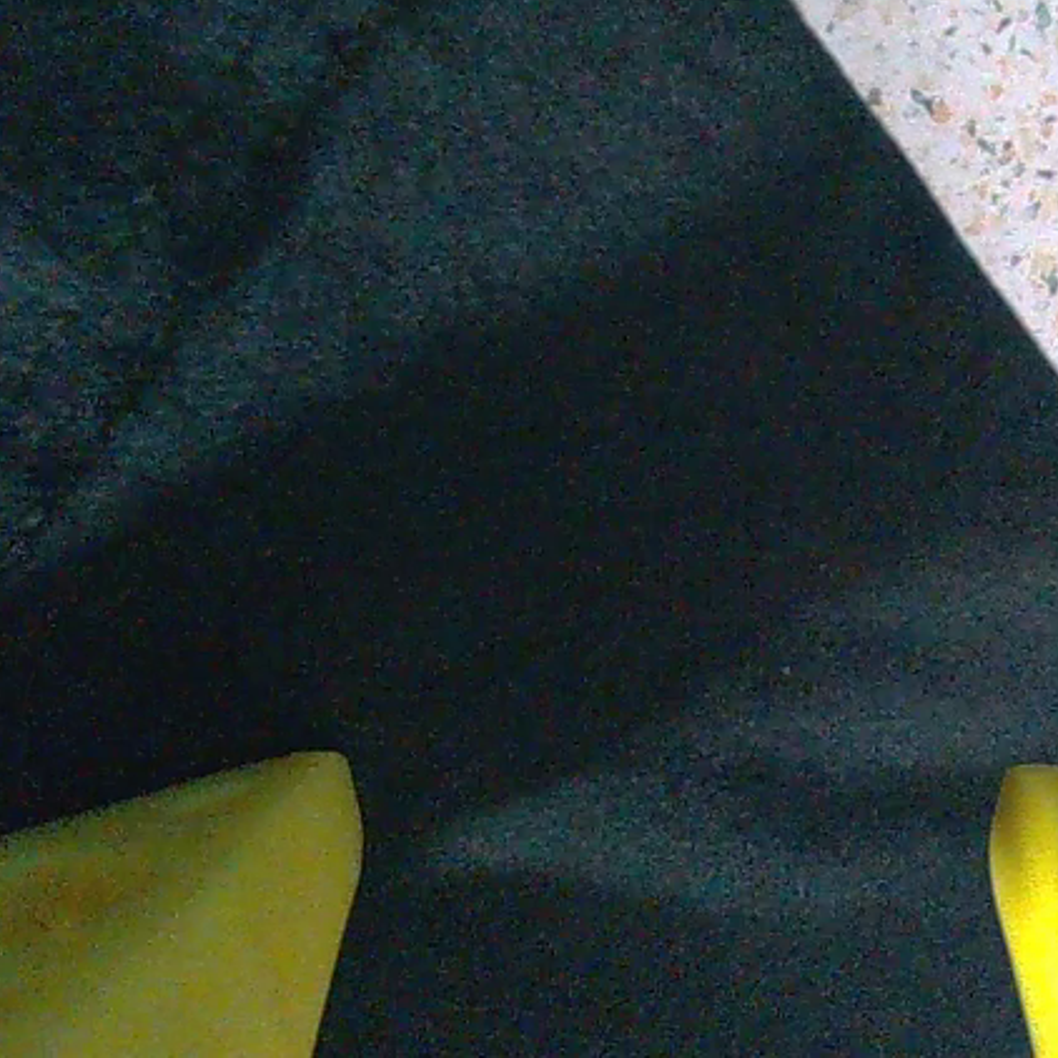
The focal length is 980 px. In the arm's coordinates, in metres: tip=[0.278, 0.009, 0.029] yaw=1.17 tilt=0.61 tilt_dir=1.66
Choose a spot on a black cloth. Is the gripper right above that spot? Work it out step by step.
Black cloth: at (685, 555)
Going straight down, the gripper lands at: (583, 732)
Offset right in the picture ≈ 0.014 m
Offset up in the picture ≈ 0.019 m
Picture right, in the arm's axes = (cos(yaw), sin(yaw)) = (cos(1.17), sin(1.17)) = (0.390, 0.921)
Picture up, in the arm's axes = (-sin(yaw), cos(yaw)) = (-0.921, 0.390)
Move = offset right * picture right + offset up * picture up = 0.014 * (0.390, 0.921) + 0.019 * (-0.921, 0.390) = (-0.012, 0.020) m
New position = tip + move = (0.278, 0.009) + (-0.012, 0.020) = (0.266, 0.029) m
Length of the move = sqrt((-0.012)^2 + 0.020^2) = 0.023 m
Lined up (within 0.02 m)? 0.023 >= 0.02, so no
